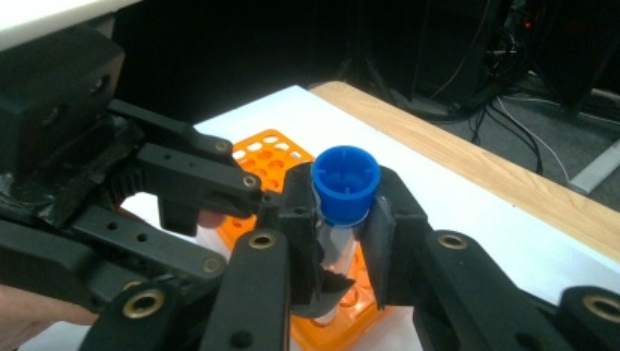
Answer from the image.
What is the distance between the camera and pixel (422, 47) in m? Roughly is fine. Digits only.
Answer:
1.4
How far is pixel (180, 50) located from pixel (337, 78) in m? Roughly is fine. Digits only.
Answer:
0.8
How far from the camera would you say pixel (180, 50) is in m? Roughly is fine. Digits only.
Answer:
1.0
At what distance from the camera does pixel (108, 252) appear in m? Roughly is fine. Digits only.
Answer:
0.1
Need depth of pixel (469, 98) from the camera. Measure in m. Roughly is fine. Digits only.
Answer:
1.5
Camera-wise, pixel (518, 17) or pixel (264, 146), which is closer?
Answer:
pixel (264, 146)
